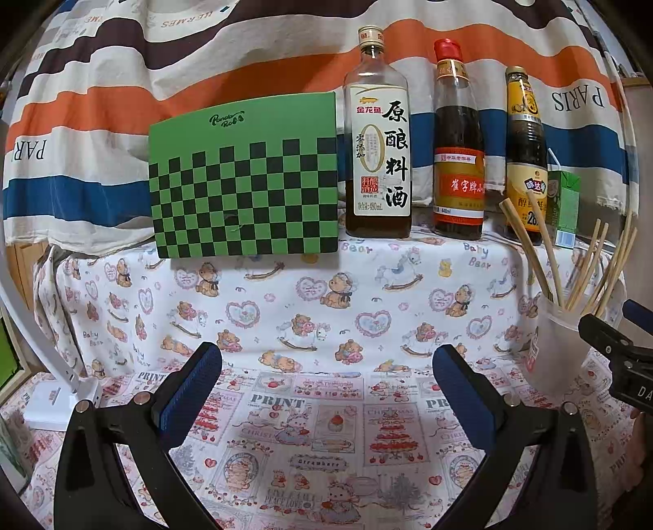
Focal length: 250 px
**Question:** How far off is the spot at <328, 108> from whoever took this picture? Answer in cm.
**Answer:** ~16.2cm

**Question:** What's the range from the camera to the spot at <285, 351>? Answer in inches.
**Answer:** ~10.3in

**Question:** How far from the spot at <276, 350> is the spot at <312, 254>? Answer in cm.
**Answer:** ~11.5cm

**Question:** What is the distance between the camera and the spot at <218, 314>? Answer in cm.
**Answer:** ~24.6cm

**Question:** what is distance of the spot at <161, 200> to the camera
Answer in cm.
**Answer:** ~18.7cm

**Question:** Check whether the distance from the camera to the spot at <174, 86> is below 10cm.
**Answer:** No

